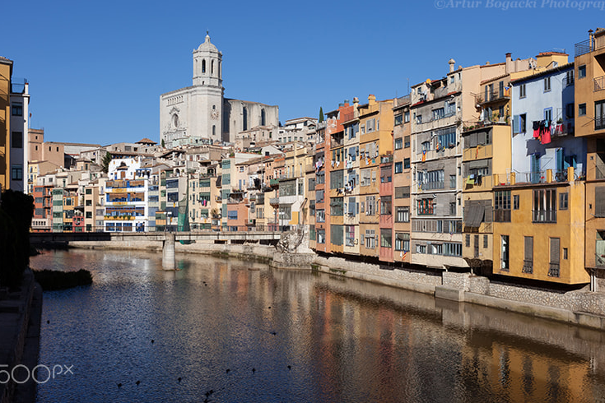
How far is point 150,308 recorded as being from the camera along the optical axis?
1857 inches

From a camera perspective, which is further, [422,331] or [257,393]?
[422,331]

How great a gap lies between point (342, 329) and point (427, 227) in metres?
15.9

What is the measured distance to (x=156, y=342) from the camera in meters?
36.3

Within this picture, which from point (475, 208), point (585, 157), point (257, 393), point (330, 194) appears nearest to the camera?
point (257, 393)

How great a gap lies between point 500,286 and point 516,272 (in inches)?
101

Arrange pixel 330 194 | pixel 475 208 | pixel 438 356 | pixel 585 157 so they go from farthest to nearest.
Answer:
pixel 330 194 > pixel 475 208 > pixel 585 157 > pixel 438 356

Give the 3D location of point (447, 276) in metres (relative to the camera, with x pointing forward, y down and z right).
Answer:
(49.76, 5.67, 10.90)

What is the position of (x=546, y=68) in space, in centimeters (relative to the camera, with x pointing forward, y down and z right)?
(4609, -923, 1697)

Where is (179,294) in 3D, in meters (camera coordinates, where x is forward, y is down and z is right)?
(54.30, 7.68, -10.15)

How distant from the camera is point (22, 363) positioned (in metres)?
28.2

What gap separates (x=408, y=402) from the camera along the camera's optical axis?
26.0 metres

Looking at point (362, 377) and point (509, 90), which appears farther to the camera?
point (509, 90)

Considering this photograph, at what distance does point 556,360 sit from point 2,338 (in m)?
24.9

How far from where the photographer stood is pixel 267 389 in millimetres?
27866

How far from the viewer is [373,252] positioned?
60912 millimetres

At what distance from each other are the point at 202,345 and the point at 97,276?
34.7 meters

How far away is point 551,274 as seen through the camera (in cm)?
3981

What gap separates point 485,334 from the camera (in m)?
37.6

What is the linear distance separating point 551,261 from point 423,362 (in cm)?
1273

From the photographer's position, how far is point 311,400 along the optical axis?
2651 cm

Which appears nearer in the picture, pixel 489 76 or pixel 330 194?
pixel 489 76

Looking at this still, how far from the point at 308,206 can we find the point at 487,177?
34953 mm
